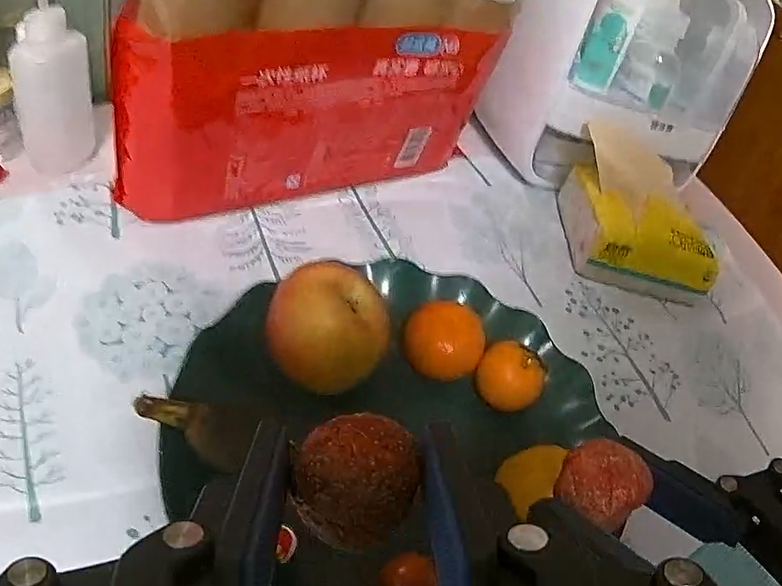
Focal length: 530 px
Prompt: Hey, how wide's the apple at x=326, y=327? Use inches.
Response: 2.4 inches

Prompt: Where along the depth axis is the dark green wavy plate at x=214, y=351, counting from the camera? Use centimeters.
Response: 25.8 centimeters

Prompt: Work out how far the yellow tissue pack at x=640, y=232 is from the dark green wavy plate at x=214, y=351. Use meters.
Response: 0.323 meters

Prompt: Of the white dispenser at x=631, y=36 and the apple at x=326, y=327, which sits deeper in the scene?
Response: The white dispenser

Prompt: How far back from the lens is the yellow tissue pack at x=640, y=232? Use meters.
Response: 0.361 meters

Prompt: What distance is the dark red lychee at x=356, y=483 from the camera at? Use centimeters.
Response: 10.5 centimeters

